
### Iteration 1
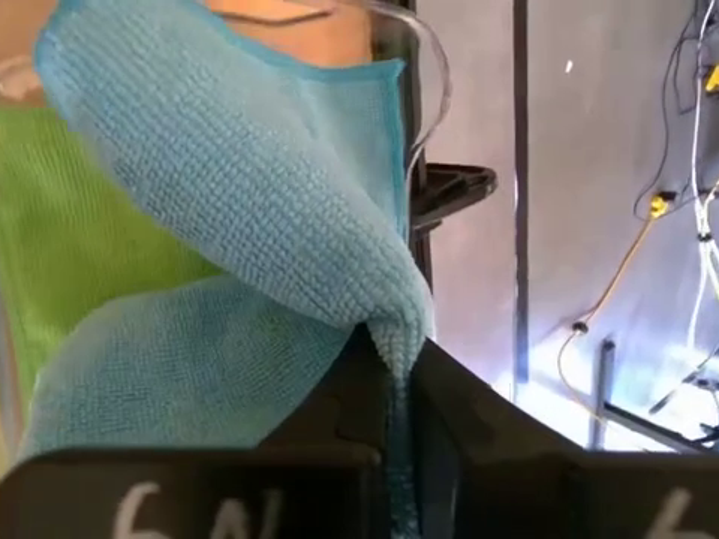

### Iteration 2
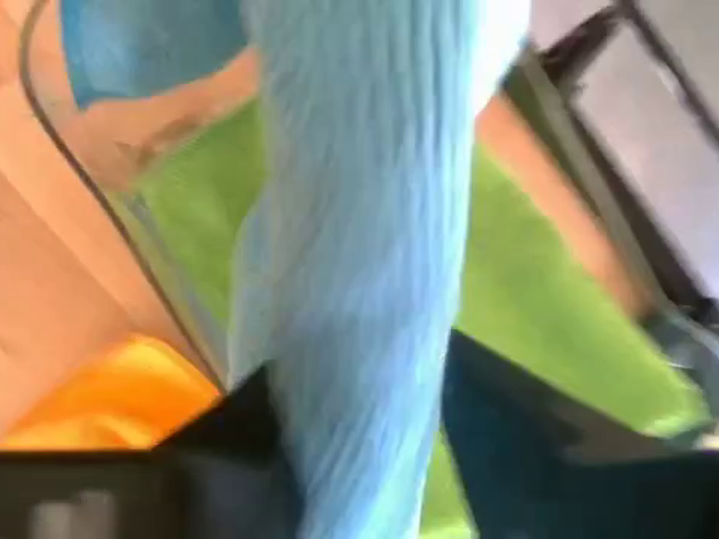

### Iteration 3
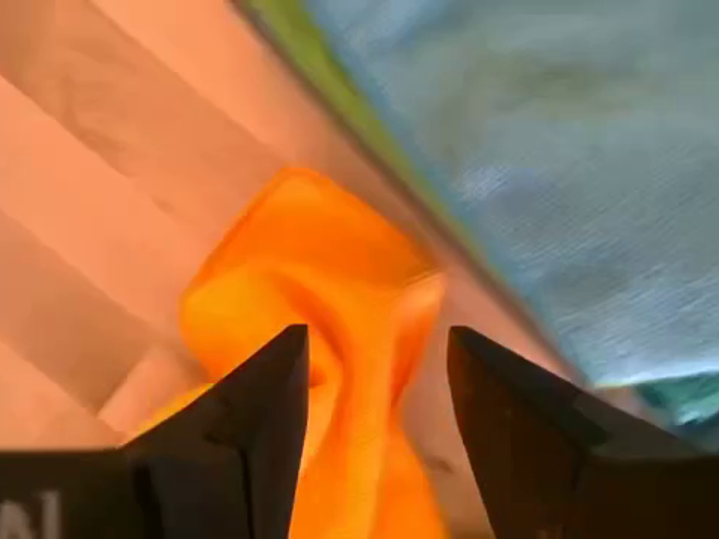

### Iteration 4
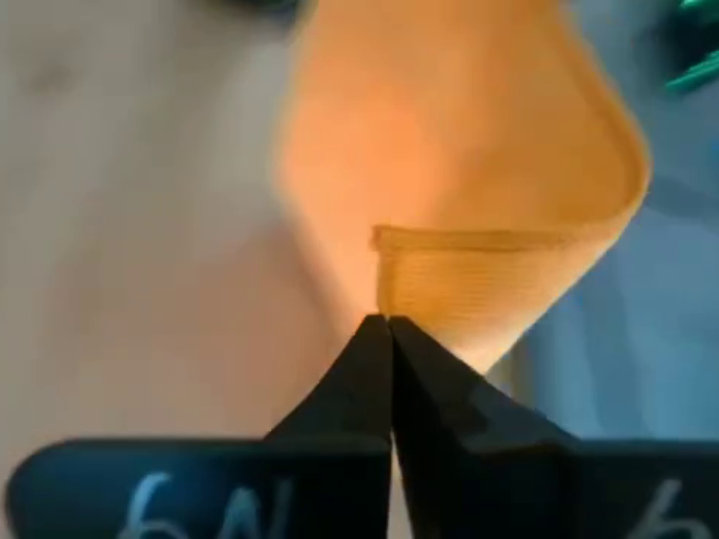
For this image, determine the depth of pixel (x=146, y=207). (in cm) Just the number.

41.3

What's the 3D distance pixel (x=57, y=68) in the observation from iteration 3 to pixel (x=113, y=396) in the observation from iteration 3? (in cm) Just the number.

14.6

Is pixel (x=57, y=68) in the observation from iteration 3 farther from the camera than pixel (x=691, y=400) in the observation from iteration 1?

no

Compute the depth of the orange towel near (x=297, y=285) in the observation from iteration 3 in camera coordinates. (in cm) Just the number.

18.9

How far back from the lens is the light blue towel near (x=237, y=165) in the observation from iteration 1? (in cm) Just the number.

9.5

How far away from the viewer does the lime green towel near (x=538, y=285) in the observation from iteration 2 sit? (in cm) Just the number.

21.7

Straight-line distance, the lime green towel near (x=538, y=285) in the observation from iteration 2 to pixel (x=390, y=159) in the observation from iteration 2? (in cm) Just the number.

17.2

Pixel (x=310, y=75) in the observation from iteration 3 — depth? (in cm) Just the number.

20.1

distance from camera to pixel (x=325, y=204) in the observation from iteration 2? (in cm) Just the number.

6.6

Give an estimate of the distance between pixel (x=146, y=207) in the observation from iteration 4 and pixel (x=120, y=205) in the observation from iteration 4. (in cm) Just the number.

2.0

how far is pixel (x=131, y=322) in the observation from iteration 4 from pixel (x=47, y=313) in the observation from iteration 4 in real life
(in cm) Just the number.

5.8

